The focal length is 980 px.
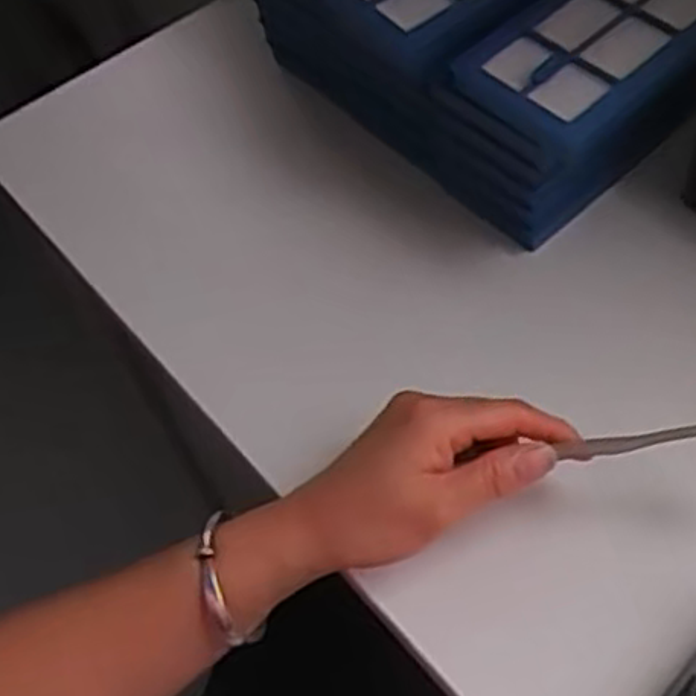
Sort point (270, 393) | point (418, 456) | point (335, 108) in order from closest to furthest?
point (418, 456), point (335, 108), point (270, 393)

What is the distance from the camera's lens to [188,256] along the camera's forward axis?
0.72m

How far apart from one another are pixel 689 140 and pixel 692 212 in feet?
0.14

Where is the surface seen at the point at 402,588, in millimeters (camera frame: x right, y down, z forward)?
(27, 116, 487)

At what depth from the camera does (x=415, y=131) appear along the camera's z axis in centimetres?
58.5

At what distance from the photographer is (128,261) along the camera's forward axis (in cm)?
72.7

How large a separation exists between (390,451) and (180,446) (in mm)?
408

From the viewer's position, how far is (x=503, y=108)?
0.50 metres

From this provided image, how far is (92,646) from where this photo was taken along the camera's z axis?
46.3cm

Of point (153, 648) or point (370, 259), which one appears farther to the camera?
point (370, 259)

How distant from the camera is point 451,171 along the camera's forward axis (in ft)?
1.90

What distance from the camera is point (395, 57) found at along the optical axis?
0.54 metres

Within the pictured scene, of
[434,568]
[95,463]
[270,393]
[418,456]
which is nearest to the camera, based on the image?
[418,456]

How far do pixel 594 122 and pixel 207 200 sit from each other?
1.029 feet

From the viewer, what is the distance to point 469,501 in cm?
44.3

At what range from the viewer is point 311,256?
70.5 centimetres

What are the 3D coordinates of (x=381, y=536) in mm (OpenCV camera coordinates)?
(15, 83, 441)

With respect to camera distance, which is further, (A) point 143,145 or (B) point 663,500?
(A) point 143,145

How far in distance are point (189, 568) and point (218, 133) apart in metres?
0.34

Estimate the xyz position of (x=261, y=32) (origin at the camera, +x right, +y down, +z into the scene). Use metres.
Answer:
(-0.059, -0.217, 0.664)

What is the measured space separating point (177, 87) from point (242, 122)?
5.5 cm

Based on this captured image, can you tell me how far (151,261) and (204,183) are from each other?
7.2 cm
